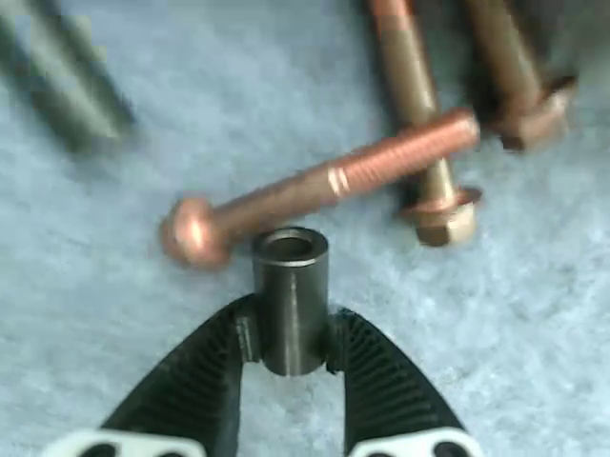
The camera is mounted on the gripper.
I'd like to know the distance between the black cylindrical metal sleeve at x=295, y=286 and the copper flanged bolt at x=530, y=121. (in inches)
2.5
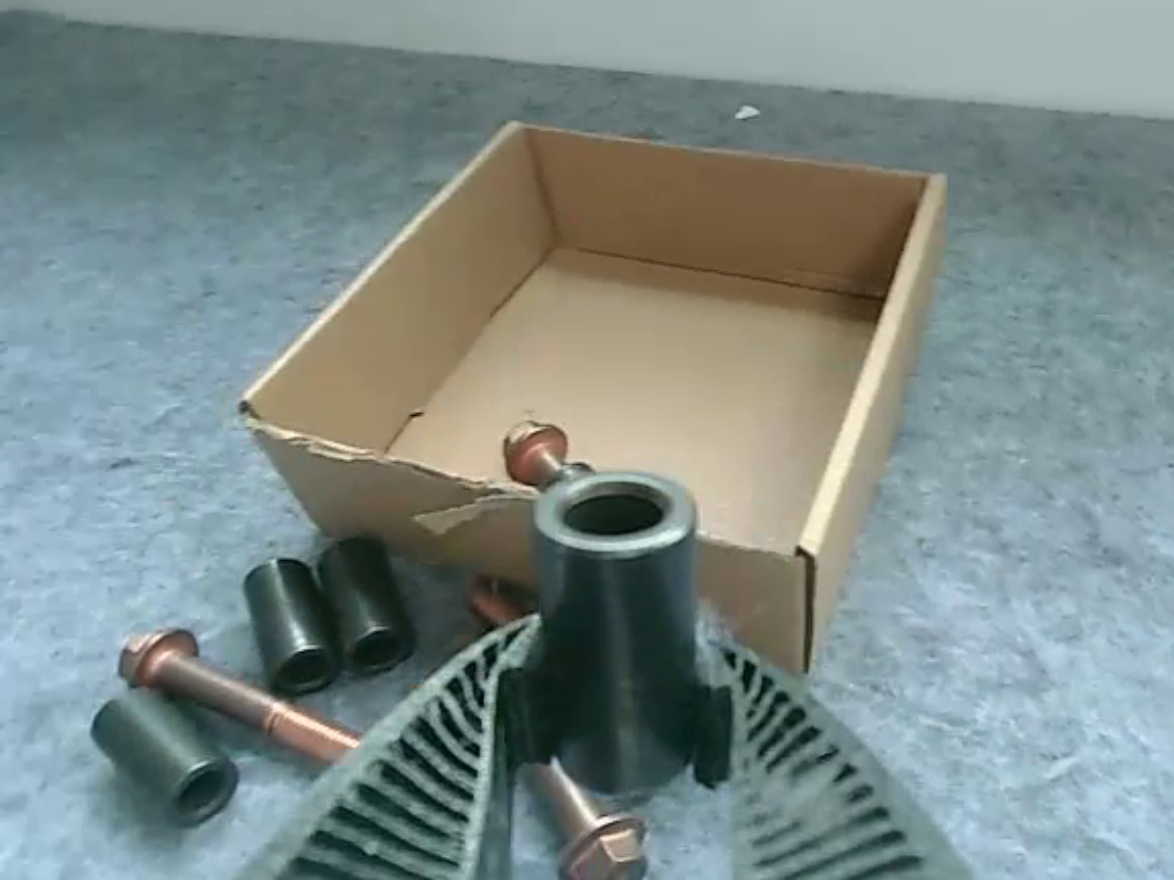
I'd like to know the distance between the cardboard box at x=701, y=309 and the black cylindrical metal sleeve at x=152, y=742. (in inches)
8.3
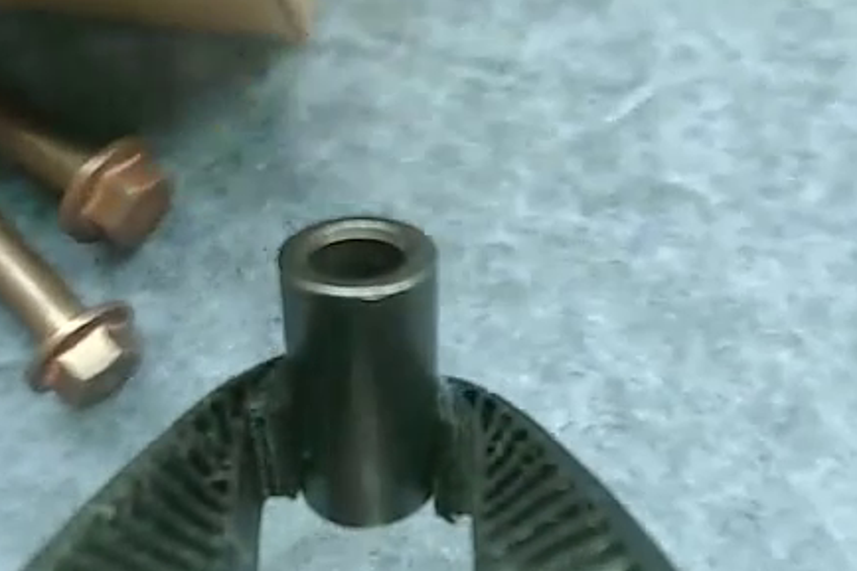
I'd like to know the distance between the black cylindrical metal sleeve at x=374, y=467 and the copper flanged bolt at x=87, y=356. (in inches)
2.4
